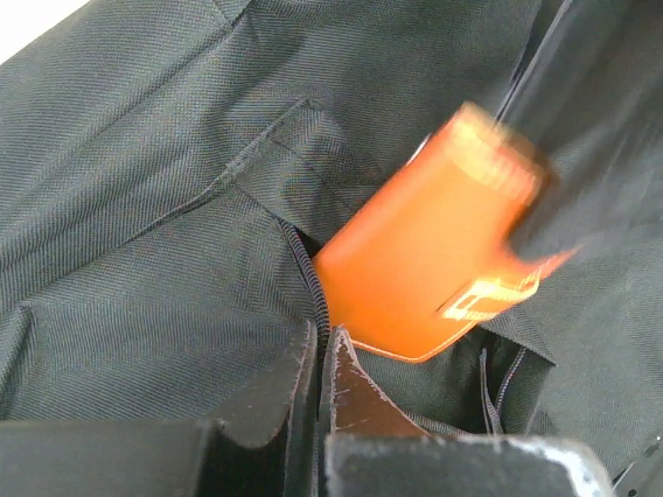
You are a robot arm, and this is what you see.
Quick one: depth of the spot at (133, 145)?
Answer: Around 15.5 centimetres
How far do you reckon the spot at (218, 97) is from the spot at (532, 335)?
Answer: Around 17.1 centimetres
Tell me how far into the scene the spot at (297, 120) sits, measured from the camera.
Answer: Around 17.4 centimetres
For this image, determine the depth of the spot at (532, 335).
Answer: Around 21.0 centimetres
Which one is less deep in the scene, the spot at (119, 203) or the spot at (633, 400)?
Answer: The spot at (119, 203)
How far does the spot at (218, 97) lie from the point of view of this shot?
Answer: Around 16.1 centimetres
